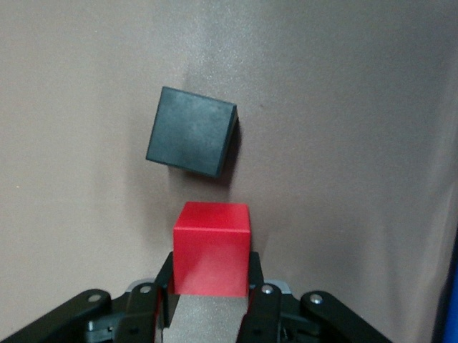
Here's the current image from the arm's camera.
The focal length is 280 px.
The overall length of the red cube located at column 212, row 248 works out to 5.0 centimetres.
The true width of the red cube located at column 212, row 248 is 3.6 centimetres.
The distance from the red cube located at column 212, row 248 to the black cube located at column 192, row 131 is 5.6 centimetres.
